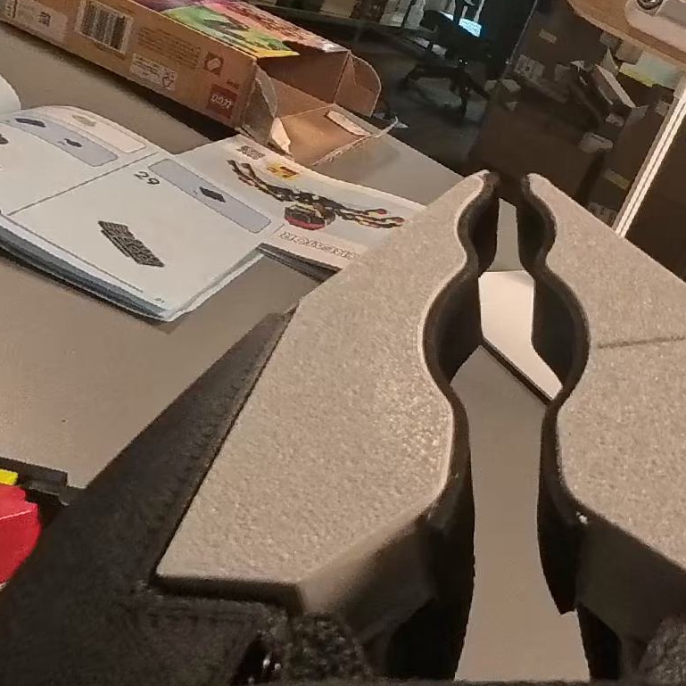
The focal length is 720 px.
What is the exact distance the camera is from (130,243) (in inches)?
11.50

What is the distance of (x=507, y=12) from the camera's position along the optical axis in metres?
3.70

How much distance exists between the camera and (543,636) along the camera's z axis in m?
0.20

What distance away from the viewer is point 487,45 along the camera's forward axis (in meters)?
3.82

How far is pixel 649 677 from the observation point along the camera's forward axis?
0.187ft

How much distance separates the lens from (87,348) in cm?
24.8
